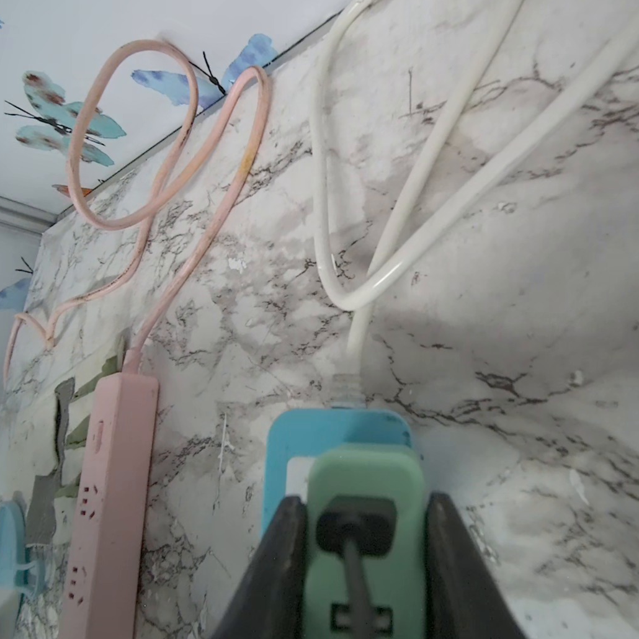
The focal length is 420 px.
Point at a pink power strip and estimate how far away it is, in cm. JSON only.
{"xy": [96, 634], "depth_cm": 23.3}
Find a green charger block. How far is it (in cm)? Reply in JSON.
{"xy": [357, 469], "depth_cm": 8.2}
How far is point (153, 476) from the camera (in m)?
0.272
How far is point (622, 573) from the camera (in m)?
0.114
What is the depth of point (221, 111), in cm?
31.5
